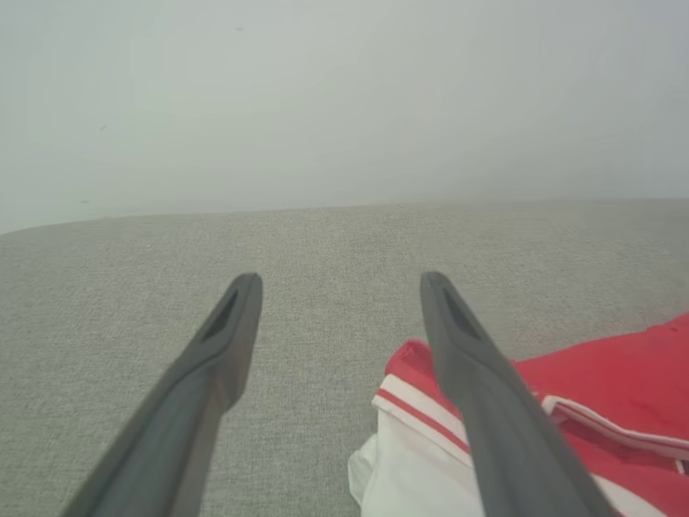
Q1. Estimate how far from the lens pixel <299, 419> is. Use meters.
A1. Around 0.208 m.

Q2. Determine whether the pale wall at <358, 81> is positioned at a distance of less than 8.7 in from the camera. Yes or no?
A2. No.

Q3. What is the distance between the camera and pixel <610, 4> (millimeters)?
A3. Around 504 mm.

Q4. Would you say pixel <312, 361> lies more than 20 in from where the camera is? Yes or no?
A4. No.

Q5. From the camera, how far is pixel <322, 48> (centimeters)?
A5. Around 51.7 cm.

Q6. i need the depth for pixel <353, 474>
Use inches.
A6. Around 7.1 in.

